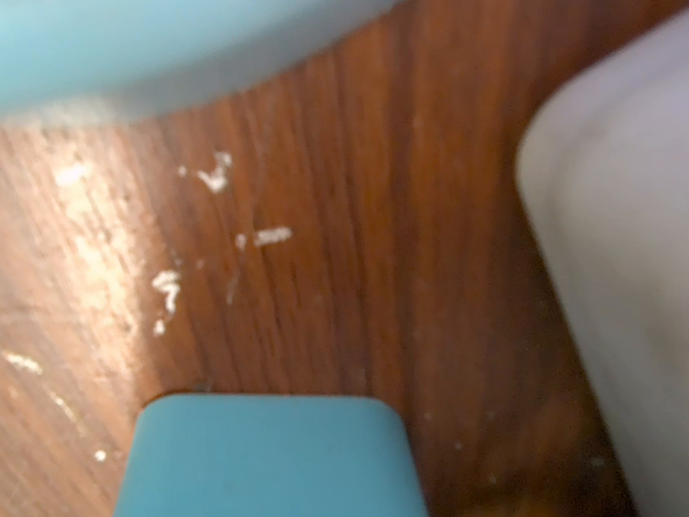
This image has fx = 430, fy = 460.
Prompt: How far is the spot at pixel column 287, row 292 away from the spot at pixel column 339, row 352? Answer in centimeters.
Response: 1.4 cm

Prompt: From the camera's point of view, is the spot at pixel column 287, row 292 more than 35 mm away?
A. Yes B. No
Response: A

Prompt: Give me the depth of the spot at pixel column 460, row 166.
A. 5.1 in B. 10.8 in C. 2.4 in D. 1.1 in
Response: C

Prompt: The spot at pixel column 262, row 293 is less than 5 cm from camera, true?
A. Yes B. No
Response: B

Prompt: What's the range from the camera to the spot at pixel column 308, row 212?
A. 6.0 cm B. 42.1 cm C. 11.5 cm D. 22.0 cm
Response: A

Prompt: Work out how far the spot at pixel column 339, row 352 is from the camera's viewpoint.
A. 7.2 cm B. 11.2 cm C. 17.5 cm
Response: A

